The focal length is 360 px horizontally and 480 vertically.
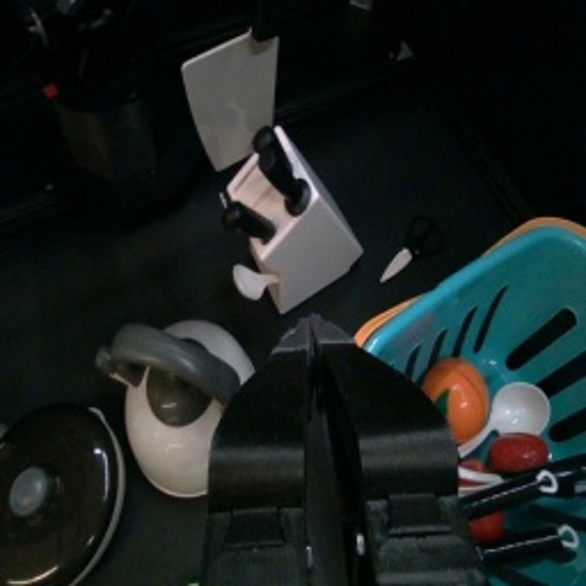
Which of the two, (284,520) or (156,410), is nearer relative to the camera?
(284,520)

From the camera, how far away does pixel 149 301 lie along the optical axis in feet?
1.310

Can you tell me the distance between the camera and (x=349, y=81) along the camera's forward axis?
0.518 metres

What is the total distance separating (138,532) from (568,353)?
407 mm

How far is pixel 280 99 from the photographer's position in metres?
0.512

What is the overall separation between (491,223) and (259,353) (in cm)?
32.2

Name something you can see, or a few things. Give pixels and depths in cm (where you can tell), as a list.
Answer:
- short dark cleaver handle [262,17]
- white knife block [298,225]: 30.7 cm

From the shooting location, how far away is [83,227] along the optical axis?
1.410 feet

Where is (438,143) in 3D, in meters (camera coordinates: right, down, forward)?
(0.204, -0.158, 0.510)

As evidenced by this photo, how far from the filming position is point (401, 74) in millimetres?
537

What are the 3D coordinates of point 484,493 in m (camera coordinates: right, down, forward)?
(0.144, 0.115, 0.271)

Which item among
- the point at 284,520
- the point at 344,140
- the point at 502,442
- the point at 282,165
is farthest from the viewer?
the point at 344,140

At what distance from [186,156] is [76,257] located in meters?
0.156

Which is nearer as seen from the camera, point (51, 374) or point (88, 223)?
point (51, 374)

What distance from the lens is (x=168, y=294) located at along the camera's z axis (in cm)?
40.3

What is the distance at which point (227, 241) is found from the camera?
1.422 ft

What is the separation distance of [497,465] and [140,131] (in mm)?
438

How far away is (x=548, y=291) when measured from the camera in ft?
1.055
